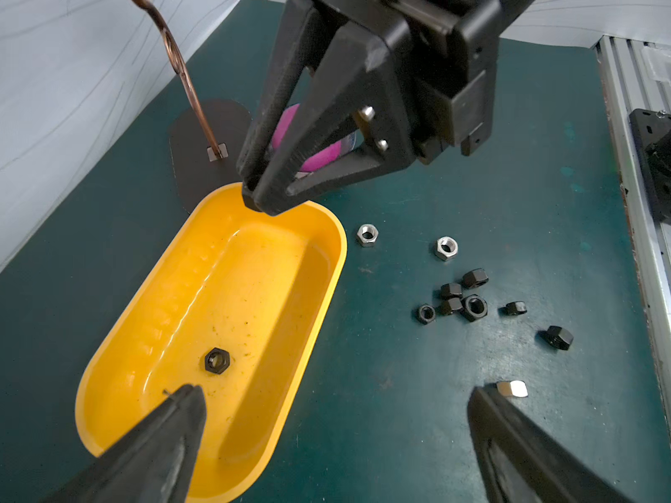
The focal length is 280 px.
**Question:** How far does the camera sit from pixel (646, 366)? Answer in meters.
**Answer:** 0.287 m

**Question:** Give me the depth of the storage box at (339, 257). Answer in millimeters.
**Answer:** 275 mm

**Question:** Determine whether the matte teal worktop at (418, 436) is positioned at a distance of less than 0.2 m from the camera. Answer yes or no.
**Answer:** no

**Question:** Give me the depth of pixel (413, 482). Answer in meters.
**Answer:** 0.247 m

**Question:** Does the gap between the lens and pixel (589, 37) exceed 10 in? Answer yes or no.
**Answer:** yes

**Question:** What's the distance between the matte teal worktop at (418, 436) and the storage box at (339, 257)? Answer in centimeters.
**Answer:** 17.0 cm

